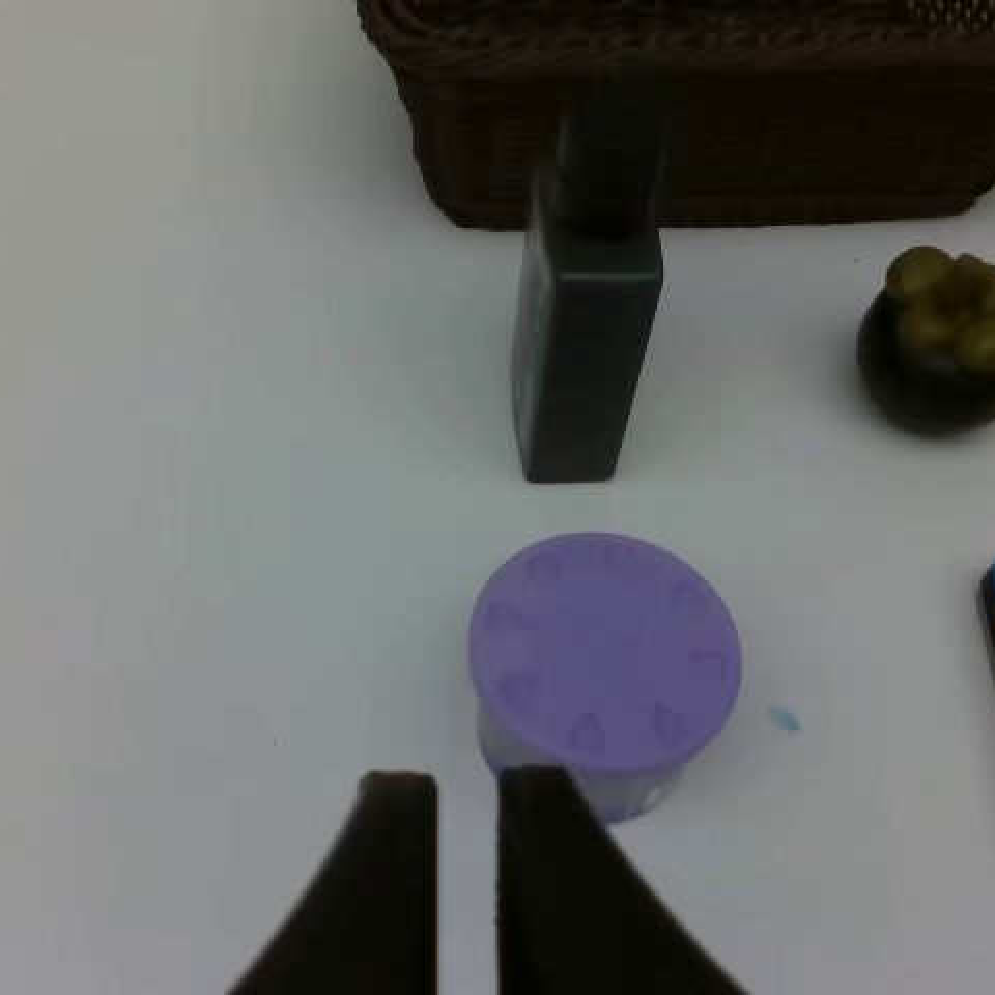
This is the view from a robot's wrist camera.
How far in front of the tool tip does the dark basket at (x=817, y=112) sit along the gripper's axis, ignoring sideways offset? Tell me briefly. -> 38.2 cm or so.
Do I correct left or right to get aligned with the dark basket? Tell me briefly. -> From what I can see, right.
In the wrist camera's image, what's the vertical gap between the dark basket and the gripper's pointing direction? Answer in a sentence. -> That's 2.6 cm up, gripper frame.
